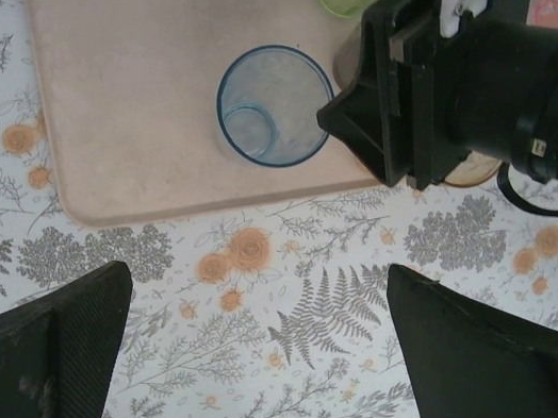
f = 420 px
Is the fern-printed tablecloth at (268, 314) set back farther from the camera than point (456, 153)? yep
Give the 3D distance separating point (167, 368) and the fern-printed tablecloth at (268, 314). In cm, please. ~11.7 centimetres
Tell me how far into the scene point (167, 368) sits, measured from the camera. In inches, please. ~16.3 inches
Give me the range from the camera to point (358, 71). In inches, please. ~8.3 inches
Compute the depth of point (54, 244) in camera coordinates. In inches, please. ~15.2 inches
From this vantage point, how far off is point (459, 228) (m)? ~0.488 metres
